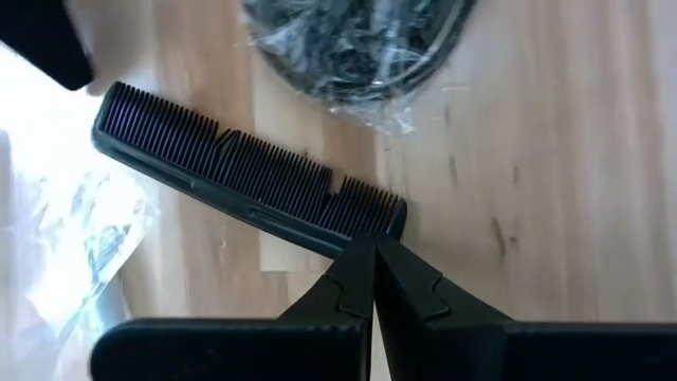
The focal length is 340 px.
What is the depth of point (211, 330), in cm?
3.5
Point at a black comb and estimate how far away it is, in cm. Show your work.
Pixel: (243, 175)
Endpoints: (232, 215), (263, 140)
Size in pixels = √((263 − 232)² + (215 − 140)²) = 81 px
Real size ≈ 2.6 cm
Distance = focal length × real size ÷ size in pixels = 340 × 2.6 ÷ 81 = 10.9 cm
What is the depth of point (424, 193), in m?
0.103
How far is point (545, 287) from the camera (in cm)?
9.6
